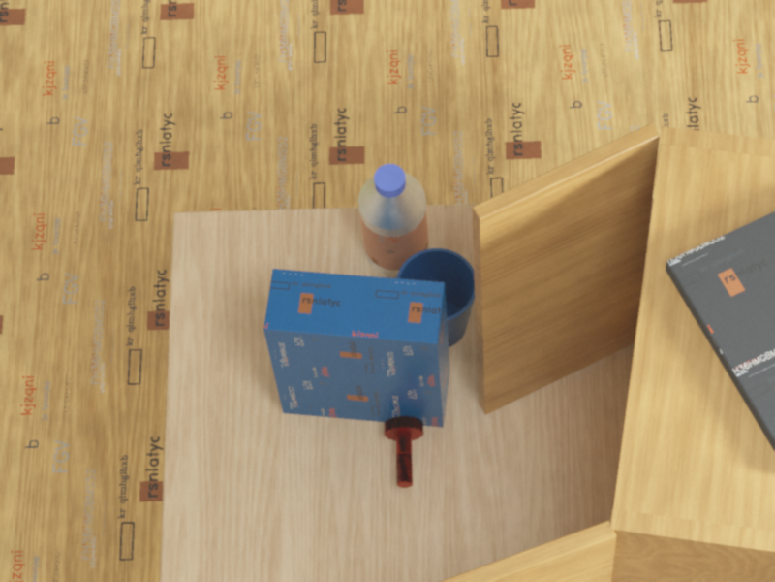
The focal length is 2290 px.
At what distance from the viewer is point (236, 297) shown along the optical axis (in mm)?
2314

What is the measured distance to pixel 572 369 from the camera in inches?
88.45

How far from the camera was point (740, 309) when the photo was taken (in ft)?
5.925

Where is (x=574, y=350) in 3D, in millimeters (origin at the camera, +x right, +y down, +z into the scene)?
(181, 57, 2209)

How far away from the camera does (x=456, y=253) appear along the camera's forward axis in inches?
87.51

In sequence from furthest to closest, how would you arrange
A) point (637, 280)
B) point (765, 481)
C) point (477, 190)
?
point (477, 190)
point (637, 280)
point (765, 481)

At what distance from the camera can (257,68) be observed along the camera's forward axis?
3.263m

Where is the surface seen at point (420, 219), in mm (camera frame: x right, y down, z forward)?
(33, -70, 2237)

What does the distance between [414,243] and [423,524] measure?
278mm

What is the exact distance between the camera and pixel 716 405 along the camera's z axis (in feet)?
5.868

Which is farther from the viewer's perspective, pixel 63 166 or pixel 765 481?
pixel 63 166

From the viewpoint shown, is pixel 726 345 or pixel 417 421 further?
pixel 417 421

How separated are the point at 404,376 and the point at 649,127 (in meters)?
0.380

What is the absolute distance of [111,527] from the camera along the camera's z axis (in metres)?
2.972

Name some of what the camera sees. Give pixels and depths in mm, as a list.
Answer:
- box (358, 345): 2087 mm
- bottle (392, 218): 2216 mm

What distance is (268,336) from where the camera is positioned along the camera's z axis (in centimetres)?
209.0

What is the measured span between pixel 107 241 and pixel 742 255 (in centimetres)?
148.8

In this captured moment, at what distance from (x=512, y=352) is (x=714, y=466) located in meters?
0.404
